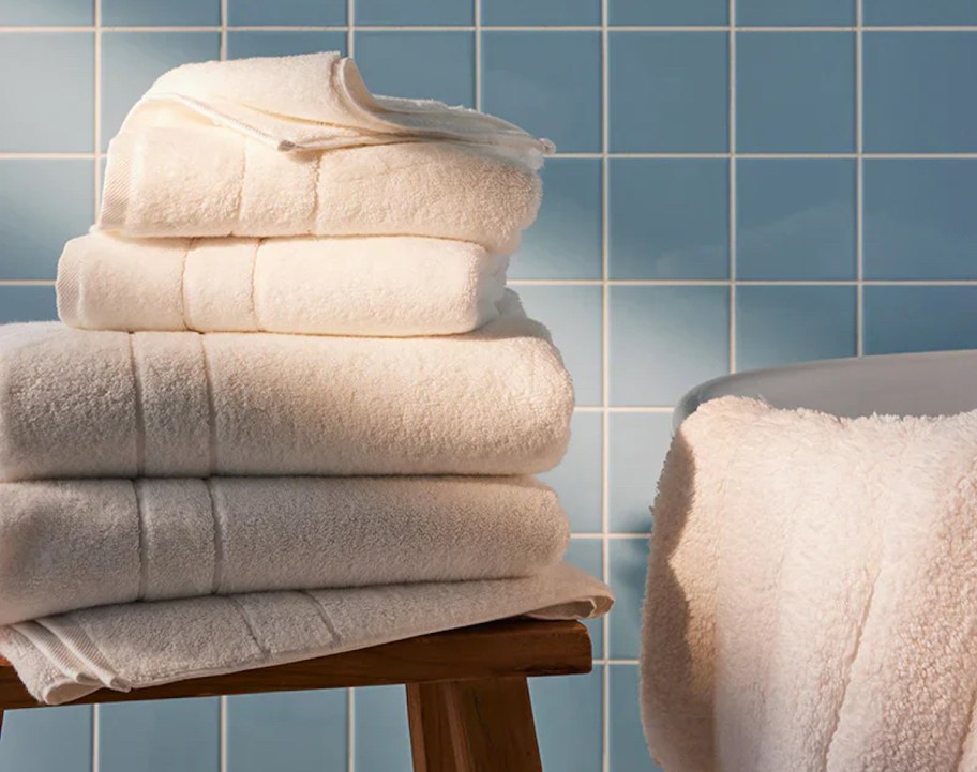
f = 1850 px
(1) need width of the square wall tile at x=545, y=85
(in m)
Solution: 0.11 m
(2) What length does the folded hand towel at x=280, y=285 have (m)?
Solution: 0.31 m
